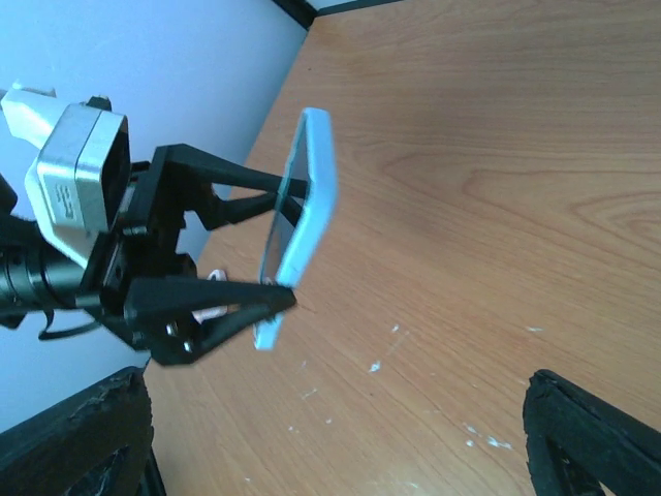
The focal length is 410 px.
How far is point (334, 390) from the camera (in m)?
0.379
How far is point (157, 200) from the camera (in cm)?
23.0
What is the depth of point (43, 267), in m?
0.222
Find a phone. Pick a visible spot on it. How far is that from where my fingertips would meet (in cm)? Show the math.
Where the fingertips would meet: at (336, 383), depth ~ 9.6 cm
Phone: at (281, 266), depth ~ 20.9 cm
Forward = object depth - fingertip depth = 20.9 - 9.6 = 11.3 cm
Right of the fingertips ~ -2.7 cm
Down from the fingertips ~ -2.2 cm
Distance = sqrt(forward**2 + right**2 + down**2) = sqrt(11.3**2 + (-2.7)**2 + (-2.2)**2) = 11.8 cm
